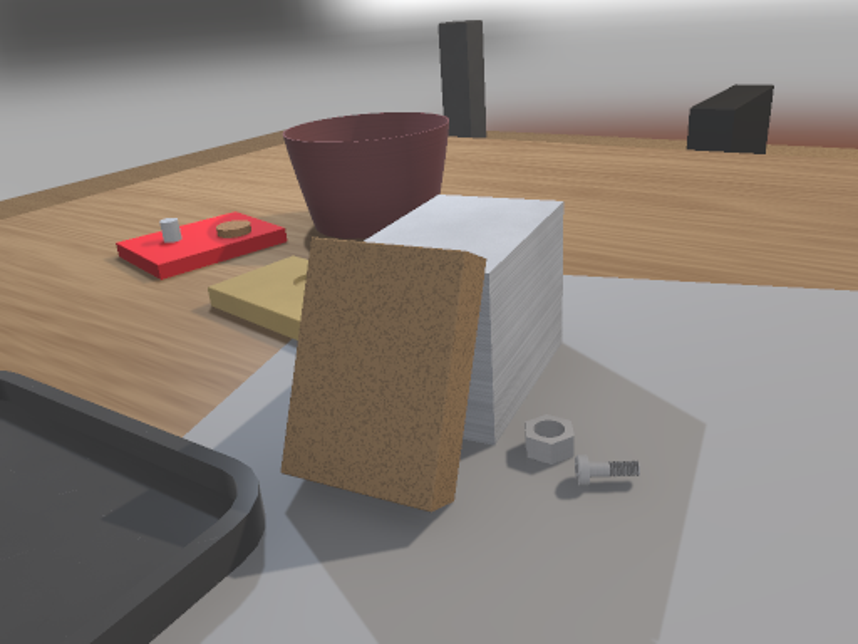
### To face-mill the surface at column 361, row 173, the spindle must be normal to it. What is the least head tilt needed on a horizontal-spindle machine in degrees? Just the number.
11

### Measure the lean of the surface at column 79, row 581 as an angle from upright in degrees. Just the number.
90

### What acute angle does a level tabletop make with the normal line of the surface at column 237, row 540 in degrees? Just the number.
0

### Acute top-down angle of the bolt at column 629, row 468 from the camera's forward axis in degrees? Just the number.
86

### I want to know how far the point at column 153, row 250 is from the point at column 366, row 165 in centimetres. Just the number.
17.7

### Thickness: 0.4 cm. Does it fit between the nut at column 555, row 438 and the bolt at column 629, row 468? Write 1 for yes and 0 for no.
1

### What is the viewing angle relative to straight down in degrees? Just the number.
65

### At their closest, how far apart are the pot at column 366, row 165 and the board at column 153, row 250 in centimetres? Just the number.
2.7

